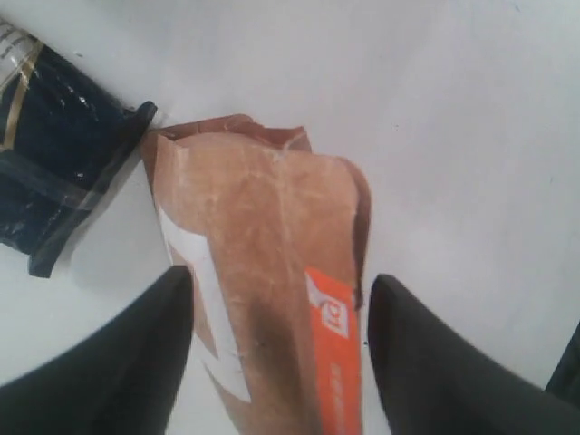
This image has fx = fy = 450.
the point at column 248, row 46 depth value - 10.2 in
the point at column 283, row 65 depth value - 10.5 in
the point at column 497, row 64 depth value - 12.9 in
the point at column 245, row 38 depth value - 10.1 in
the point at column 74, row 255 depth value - 9.1 in
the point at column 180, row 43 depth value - 9.6 in
